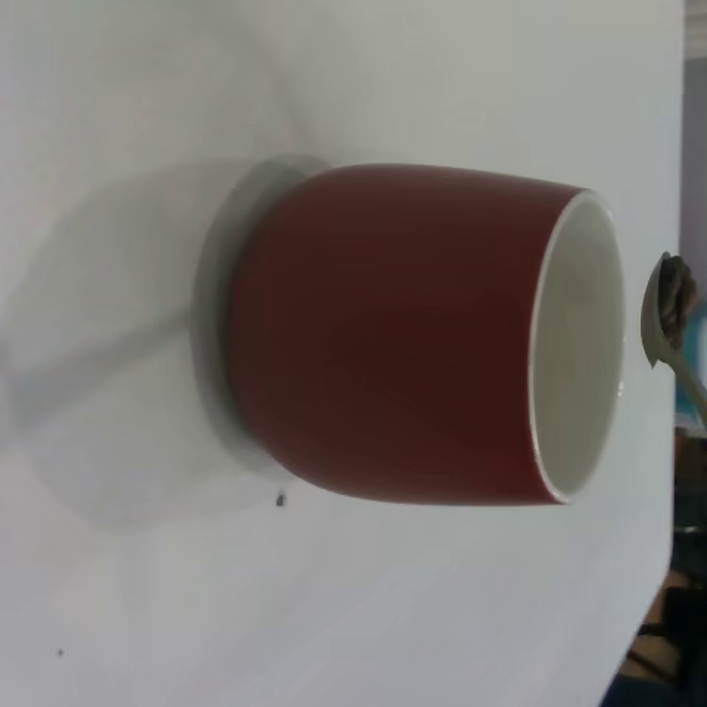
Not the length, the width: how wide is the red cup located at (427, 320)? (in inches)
Approximately 4.4 inches.
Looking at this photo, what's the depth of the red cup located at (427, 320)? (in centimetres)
It's 20.4 centimetres away.
